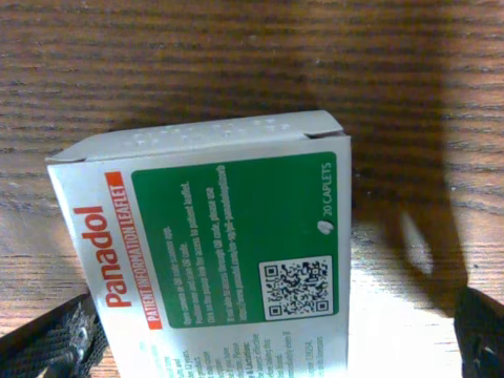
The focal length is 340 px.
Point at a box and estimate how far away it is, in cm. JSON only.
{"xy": [206, 203], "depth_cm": 5.9}
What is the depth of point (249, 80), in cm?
7.4
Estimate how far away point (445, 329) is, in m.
0.090
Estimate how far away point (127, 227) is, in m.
0.061
